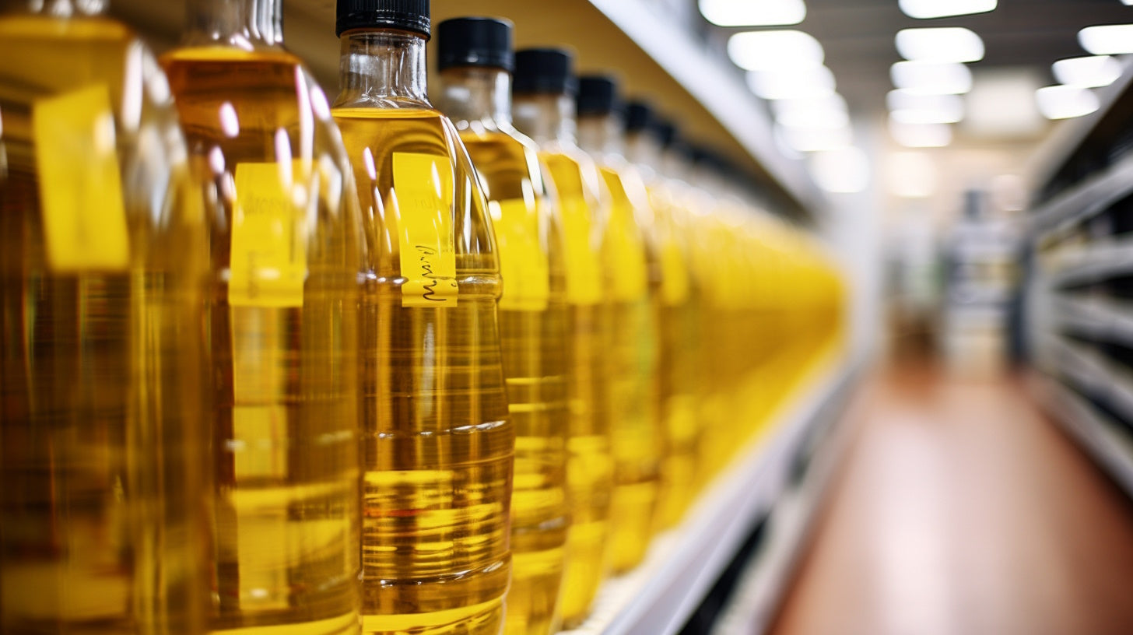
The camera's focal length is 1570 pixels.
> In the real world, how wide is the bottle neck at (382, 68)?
The physical width of the bottle neck at (382, 68) comes out to 0.030 m.
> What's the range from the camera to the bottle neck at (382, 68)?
The bottle neck at (382, 68) lies at roughly 0.615 m from the camera.
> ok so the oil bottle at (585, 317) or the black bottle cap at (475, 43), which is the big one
The larger object between the oil bottle at (585, 317) and the black bottle cap at (475, 43) turns out to be the oil bottle.
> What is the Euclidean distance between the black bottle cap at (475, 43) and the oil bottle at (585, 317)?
The real-world distance between the black bottle cap at (475, 43) and the oil bottle at (585, 317) is approximately 0.159 m.
